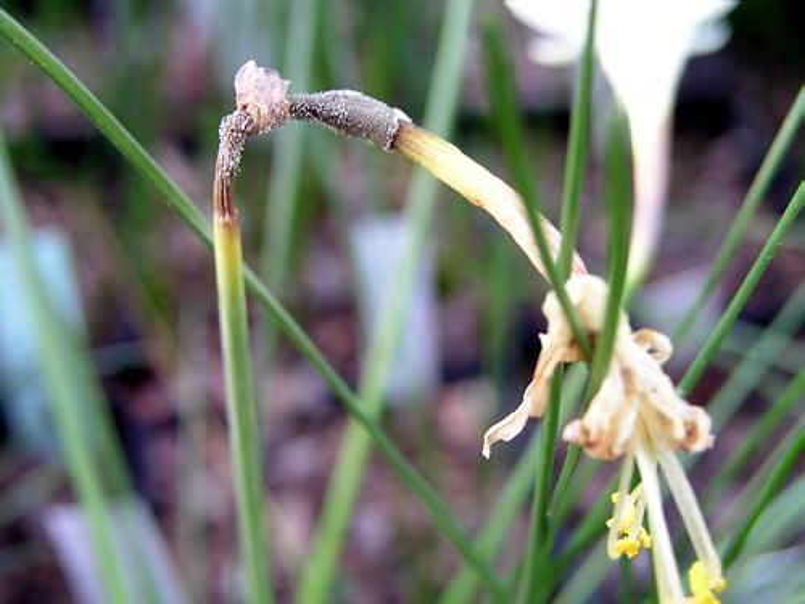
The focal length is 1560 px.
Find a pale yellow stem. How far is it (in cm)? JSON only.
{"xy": [480, 190], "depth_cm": 19.8}
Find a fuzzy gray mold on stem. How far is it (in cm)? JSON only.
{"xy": [351, 115], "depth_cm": 20.4}
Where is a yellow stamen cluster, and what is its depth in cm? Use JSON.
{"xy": [628, 525], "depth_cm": 19.7}
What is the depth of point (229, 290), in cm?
21.6
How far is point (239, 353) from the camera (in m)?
0.226
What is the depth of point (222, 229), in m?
0.211
